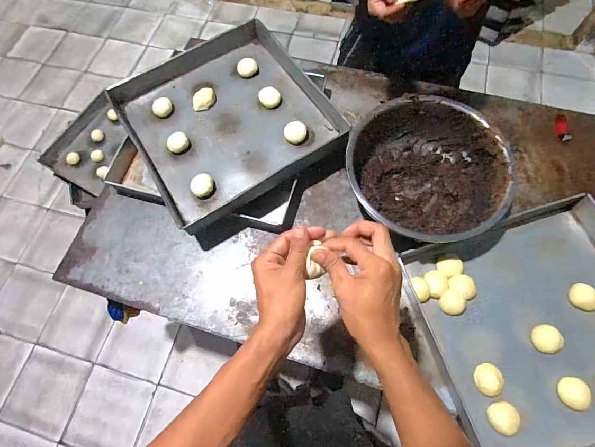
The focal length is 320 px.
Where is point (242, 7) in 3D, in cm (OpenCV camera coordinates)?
(-34.9, -136.5, 201.7)

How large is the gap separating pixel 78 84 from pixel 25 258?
110.9cm

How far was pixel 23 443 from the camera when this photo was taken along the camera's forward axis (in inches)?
50.28

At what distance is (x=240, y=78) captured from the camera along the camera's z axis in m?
0.856

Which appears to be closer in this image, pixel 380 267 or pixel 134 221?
pixel 380 267

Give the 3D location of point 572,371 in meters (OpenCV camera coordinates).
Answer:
(0.561, 0.302, 0.652)

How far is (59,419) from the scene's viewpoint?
129.8 centimetres

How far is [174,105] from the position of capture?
826mm

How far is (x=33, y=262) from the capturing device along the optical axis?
158.7cm

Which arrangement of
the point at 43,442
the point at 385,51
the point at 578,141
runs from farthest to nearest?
the point at 43,442 > the point at 385,51 > the point at 578,141

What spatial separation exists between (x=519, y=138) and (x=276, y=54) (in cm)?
68.2

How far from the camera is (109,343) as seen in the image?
1399 millimetres

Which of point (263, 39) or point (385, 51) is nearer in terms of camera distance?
point (263, 39)

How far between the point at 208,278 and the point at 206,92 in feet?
1.578

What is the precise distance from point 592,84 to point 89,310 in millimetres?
2804

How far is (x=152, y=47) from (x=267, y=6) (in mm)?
772

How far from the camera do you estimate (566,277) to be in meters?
0.708

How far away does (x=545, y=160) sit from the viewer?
80.3cm

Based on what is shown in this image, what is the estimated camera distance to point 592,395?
0.627m

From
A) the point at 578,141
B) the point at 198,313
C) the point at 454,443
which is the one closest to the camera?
the point at 454,443

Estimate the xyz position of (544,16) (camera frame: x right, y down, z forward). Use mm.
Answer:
(1591, -1329, 2055)

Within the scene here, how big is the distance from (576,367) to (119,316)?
1120 millimetres
